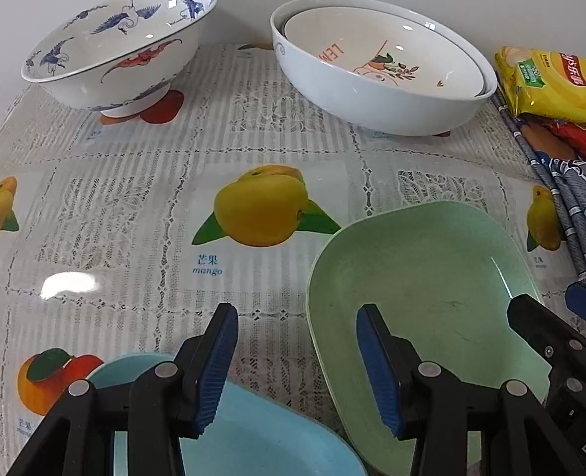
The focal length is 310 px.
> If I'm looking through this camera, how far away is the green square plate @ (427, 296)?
around 16.8 centimetres
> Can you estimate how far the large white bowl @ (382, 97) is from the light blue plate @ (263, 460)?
around 20.6 centimetres
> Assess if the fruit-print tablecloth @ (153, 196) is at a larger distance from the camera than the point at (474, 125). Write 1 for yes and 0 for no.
0
